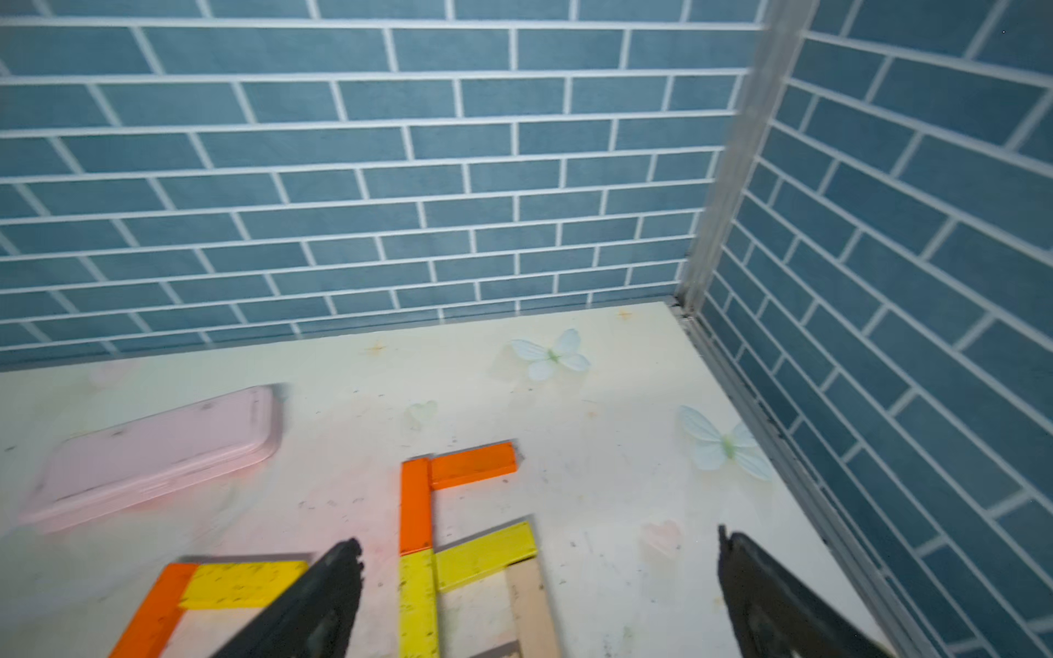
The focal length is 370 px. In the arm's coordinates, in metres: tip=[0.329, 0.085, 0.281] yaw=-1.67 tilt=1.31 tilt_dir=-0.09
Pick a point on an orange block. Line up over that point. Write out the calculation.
Orange block: pixel (414, 528)
Spot straight below the gripper: below the image
Offset right in the image ~ -0.112 m
Offset up in the image ~ 0.111 m
Image right, in the arm's axes = (cos(yaw), sin(yaw)) = (cos(-1.67), sin(-1.67)) = (-0.099, -0.995)
Image up, in the arm's axes = (-sin(yaw), cos(yaw)) = (0.995, -0.099)
Move = offset right * image right + offset up * image up = -0.112 * (-0.099, -0.995) + 0.111 * (0.995, -0.099) = (0.122, 0.100) m
New position = tip + move = (0.329, 0.085) + (0.122, 0.100) = (0.451, 0.185) m
Length of the move = sqrt(0.122**2 + 0.100**2) = 0.158 m
Lined up to begin with (within 0.02 m)? 0.158 >= 0.02, so no
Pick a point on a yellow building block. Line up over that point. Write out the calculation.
Yellow building block: pixel (473, 560)
Spot straight below the gripper: below the image
Offset right in the image ~ -0.054 m
Offset up in the image ~ 0.088 m
Image right, in the arm's axes = (cos(yaw), sin(yaw)) = (cos(-1.67), sin(-1.67)) = (-0.099, -0.995)
Image up, in the arm's axes = (-sin(yaw), cos(yaw)) = (0.995, -0.099)
Move = offset right * image right + offset up * image up = -0.054 * (-0.099, -0.995) + 0.088 * (0.995, -0.099) = (0.093, 0.045) m
New position = tip + move = (0.329, 0.085) + (0.093, 0.045) = (0.422, 0.130) m
Length of the move = sqrt(0.093**2 + 0.045**2) = 0.103 m
Lined up to begin with (within 0.02 m)? 0.103 >= 0.02, so no
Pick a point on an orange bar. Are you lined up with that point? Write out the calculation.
Orange bar: pixel (477, 464)
Spot straight below the gripper: below the image
Offset right in the image ~ -0.061 m
Offset up in the image ~ 0.176 m
Image right, in the arm's axes = (cos(yaw), sin(yaw)) = (cos(-1.67), sin(-1.67)) = (-0.099, -0.995)
Image up, in the arm's axes = (-sin(yaw), cos(yaw)) = (0.995, -0.099)
Move = offset right * image right + offset up * image up = -0.061 * (-0.099, -0.995) + 0.176 * (0.995, -0.099) = (0.181, 0.043) m
New position = tip + move = (0.329, 0.085) + (0.181, 0.043) = (0.510, 0.128) m
Length of the move = sqrt(0.181**2 + 0.043**2) = 0.186 m
Lined up (within 0.02 m)? 0.186 >= 0.02, so no
